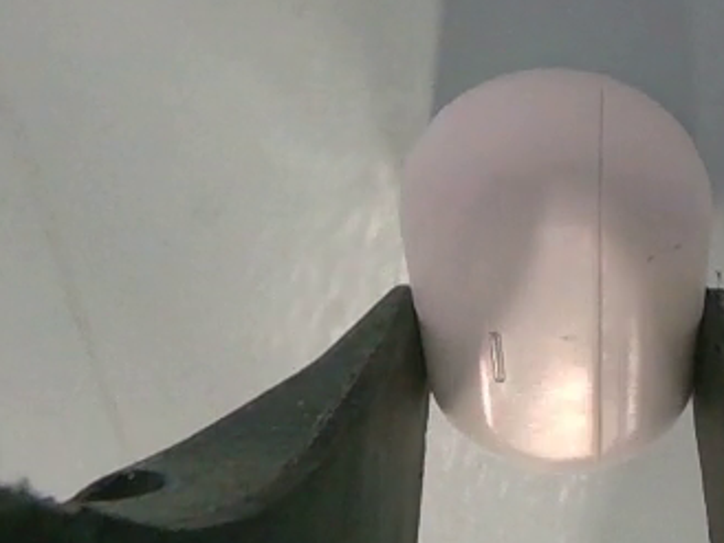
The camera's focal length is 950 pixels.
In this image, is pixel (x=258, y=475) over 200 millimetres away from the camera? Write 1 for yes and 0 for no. 0
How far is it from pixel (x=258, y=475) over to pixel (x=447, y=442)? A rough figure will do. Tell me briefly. From pixel (x=258, y=475) to pixel (x=447, y=442) it is 120 millimetres.
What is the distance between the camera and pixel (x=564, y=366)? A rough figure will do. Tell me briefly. Pixel (x=564, y=366) is at a depth of 117 millimetres.
